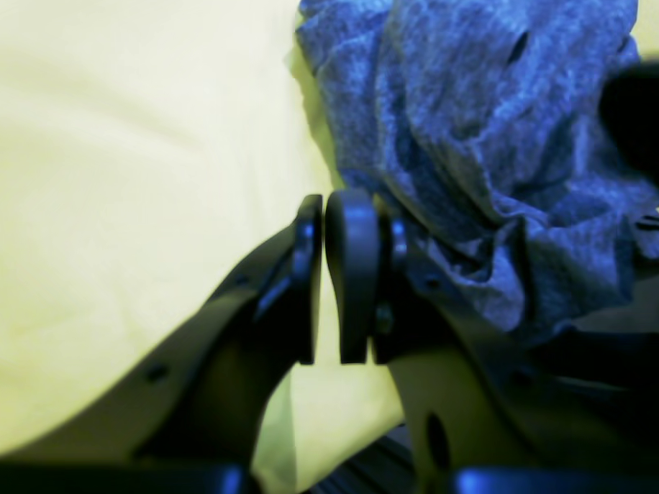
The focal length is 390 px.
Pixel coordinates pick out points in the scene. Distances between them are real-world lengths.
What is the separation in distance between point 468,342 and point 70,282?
151 millimetres

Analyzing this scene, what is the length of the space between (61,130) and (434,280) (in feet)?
0.524

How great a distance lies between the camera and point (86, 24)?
17.2 cm

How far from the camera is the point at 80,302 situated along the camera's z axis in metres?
0.155

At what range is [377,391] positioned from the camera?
192 millimetres

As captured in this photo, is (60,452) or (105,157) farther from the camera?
(105,157)

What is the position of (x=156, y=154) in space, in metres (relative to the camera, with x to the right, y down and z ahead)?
(-0.074, -0.039, 0.171)

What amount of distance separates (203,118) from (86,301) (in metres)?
0.091

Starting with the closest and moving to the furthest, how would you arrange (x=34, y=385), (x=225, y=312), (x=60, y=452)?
(x=60, y=452)
(x=225, y=312)
(x=34, y=385)

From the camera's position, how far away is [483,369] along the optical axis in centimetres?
6.1

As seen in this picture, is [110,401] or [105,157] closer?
[110,401]

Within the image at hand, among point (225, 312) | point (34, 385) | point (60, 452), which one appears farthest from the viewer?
point (34, 385)

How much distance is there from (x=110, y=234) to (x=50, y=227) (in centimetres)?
2.0

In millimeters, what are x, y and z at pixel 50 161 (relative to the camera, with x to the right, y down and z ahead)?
(-109, -34, 158)

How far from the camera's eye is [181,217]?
0.561 feet

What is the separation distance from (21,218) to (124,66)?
0.077 m

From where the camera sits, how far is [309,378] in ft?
0.597

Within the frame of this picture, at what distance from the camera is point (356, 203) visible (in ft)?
0.327

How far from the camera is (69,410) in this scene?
0.487 ft

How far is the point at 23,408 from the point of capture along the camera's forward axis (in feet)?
0.473

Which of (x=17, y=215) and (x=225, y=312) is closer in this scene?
(x=225, y=312)

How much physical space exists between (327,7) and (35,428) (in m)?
0.212

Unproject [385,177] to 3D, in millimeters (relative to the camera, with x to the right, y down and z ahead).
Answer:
(26, -32, 180)
